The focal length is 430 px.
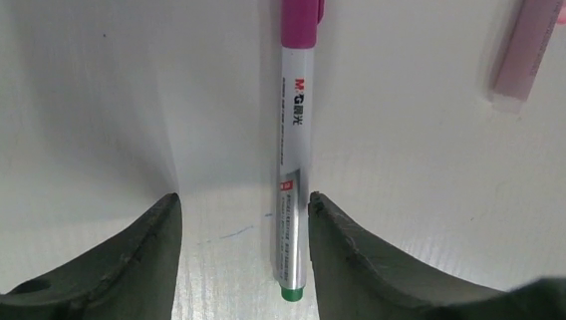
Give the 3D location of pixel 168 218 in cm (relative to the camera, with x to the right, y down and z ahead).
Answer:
(-3.2, 1.6, 11.8)

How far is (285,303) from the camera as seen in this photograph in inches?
7.21

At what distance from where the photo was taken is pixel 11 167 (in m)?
0.128

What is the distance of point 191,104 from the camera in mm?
137

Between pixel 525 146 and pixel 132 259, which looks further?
pixel 525 146

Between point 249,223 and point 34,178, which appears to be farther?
point 249,223

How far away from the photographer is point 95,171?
0.447 ft

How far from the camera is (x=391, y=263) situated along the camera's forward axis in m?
0.087

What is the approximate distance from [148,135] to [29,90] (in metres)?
0.037

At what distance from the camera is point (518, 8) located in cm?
15.6

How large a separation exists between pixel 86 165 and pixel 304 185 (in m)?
0.074

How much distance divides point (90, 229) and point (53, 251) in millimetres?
15

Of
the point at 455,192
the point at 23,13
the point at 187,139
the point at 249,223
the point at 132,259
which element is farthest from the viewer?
the point at 455,192

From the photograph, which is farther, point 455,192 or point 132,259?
point 455,192

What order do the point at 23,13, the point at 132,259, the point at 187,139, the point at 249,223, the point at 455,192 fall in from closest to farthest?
the point at 132,259 → the point at 23,13 → the point at 187,139 → the point at 249,223 → the point at 455,192

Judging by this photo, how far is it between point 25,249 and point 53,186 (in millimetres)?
26

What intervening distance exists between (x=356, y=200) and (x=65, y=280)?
11.9cm

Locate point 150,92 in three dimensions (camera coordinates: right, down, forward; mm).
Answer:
(-42, -21, 131)

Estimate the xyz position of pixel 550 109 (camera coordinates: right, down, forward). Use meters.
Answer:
(0.107, -0.021, 0.180)

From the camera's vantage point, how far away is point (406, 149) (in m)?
0.167

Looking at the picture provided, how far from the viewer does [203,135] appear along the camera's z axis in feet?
0.466

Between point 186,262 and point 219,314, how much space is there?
0.031m

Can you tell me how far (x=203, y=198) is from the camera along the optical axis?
15.2 centimetres
